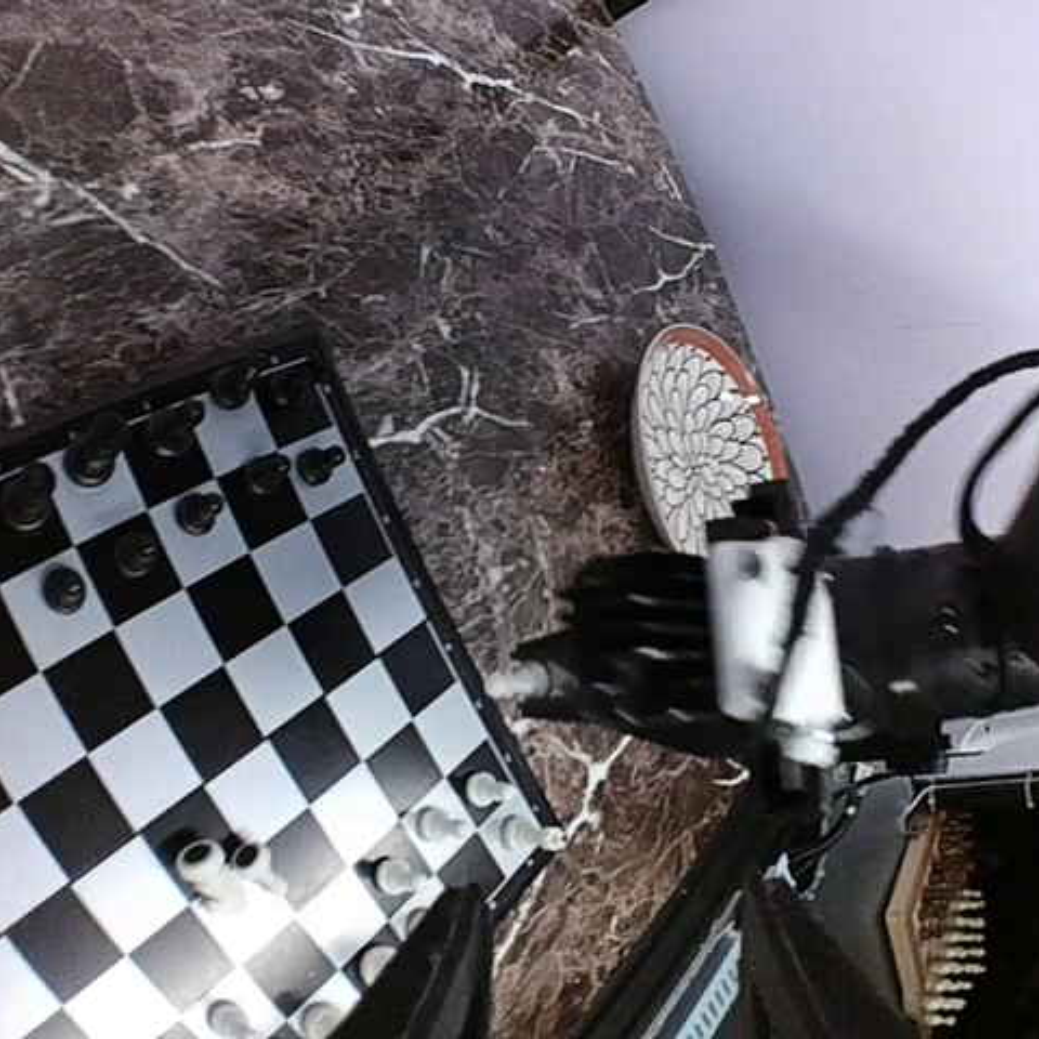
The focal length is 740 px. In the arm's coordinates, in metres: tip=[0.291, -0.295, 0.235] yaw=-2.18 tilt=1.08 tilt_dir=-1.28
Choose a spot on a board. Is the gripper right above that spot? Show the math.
Board: at (273, 687)
Where the gripper would land: (171, 811)
Offset right in the picture ~ 0.039 m
Offset up in the picture ~ 0.051 m
Picture right, in the arm's axes = (cos(yaw), sin(yaw)) = (cos(-2.18), sin(-2.18)) = (-0.572, -0.820)
Picture up, in the arm's axes = (-sin(yaw), cos(yaw)) = (0.820, -0.572)
Move = offset right * picture right + offset up * picture up = 0.039 * (-0.572, -0.820) + 0.051 * (0.820, -0.572) = (0.020, -0.061) m
Target = tip + move = (0.291, -0.295) + (0.020, -0.061) = (0.311, -0.356) m
Length of the move = sqrt(0.020**2 + (-0.061)**2) = 0.064 m
Lined up (within 0.02 m)? 0.064 >= 0.02, so no
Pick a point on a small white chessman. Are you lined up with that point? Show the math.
Small white chessman: at (200, 864)
Where the gripper would land: (171, 811)
Offset right in the picture ~ 0.006 m
Offset up in the picture ~ -0.016 m
Picture right, in the arm's axes = (cos(yaw), sin(yaw)) = (cos(-2.18), sin(-2.18)) = (-0.572, -0.820)
Picture up, in the arm's axes = (-sin(yaw), cos(yaw)) = (0.820, -0.572)
Move = offset right * picture right + offset up * picture up = 0.006 * (-0.572, -0.820) + (-0.016) * (0.820, -0.572) = (-0.017, 0.004) m
Target = tip + move = (0.291, -0.295) + (-0.017, 0.004) = (0.274, -0.291) m
Length of the move = sqrt((-0.017)**2 + 0.004**2) = 0.017 m
Lined up (within 0.02 m)? 0.017 < 0.02, so yes
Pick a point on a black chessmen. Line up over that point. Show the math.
Black chessmen: at (89, 459)
Where the gripper would land: (171, 811)
Offset right in the picture ~ -0.050 m
Offset up in the picture ~ 0.112 m
Picture right, in the arm's axes = (cos(yaw), sin(yaw)) = (cos(-2.18), sin(-2.18)) = (-0.572, -0.820)
Picture up, in the arm's axes = (-sin(yaw), cos(yaw)) = (0.820, -0.572)
Move = offset right * picture right + offset up * picture up = -0.050 * (-0.572, -0.820) + 0.112 * (0.820, -0.572) = (0.120, -0.023) m
Target = tip + move = (0.291, -0.295) + (0.120, -0.023) = (0.411, -0.318) m
Length of the move = sqrt(0.120**2 + (-0.023)**2) = 0.122 m
Lined up to begin with (within 0.02 m)? 0.122 >= 0.02, so no
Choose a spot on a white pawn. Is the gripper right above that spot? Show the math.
White pawn: at (483, 791)
Where the gripper would land: (171, 811)
Offset right in the picture ~ 0.145 m
Offset up in the picture ~ 0.014 m
Picture right, in the arm's axes = (cos(yaw), sin(yaw)) = (cos(-2.18), sin(-2.18)) = (-0.572, -0.820)
Picture up, in the arm's axes = (-sin(yaw), cos(yaw)) = (0.820, -0.572)
Move = offset right * picture right + offset up * picture up = 0.145 * (-0.572, -0.820) + 0.014 * (0.820, -0.572) = (-0.071, -0.127) m
Target = tip + move = (0.291, -0.295) + (-0.071, -0.127) = (0.220, -0.422) m
Length of the move = sqrt((-0.071)**2 + (-0.127)**2) = 0.145 m
Lined up (within 0.02 m)? 0.145 >= 0.02, so no
